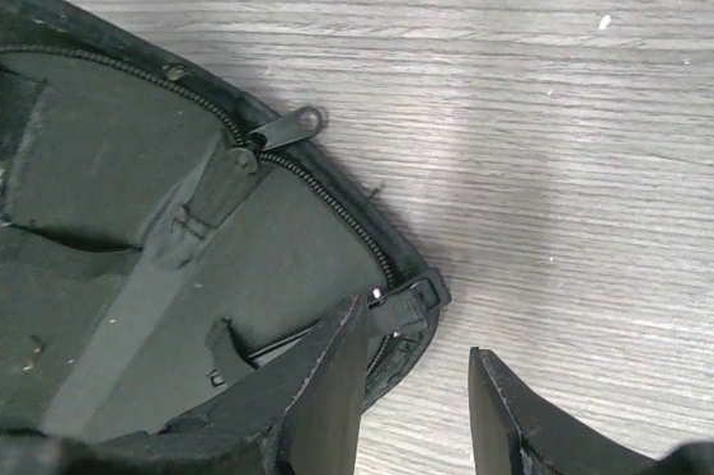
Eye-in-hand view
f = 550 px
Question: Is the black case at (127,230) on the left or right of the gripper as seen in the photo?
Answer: Left.

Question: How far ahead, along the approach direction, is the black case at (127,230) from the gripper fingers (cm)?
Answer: 6.4 centimeters.

